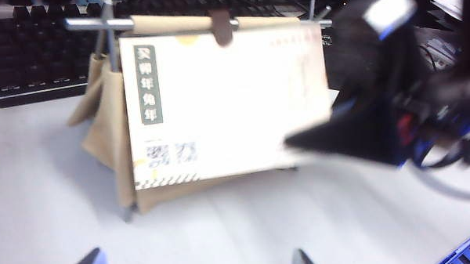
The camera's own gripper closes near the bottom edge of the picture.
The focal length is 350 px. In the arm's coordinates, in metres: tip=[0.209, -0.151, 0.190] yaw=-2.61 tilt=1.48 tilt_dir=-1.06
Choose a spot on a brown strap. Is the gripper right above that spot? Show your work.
Brown strap: at (221, 27)
Going straight down, the gripper lands: below the image
Gap right in the image ≈ 0.002 m
Gap up in the image ≈ 0.190 m
Image right, in the arm's axes = (cos(yaw), sin(yaw)) = (cos(-2.61), sin(-2.61)) = (-0.862, -0.507)
Image up, in the arm's axes = (-sin(yaw), cos(yaw)) = (0.507, -0.862)
Move = gap right × image right + gap up × image up = 0.002 × (-0.862, -0.507) + 0.190 × (0.507, -0.862) = (0.095, -0.165) m
New position = tip + move = (0.209, -0.151) + (0.095, -0.165) = (0.304, -0.316) m
Distance to move = √(0.095² + (-0.165)²) = 0.190 m
Lined up (within 0.02 m)? 0.190 ≥ 0.02, so no
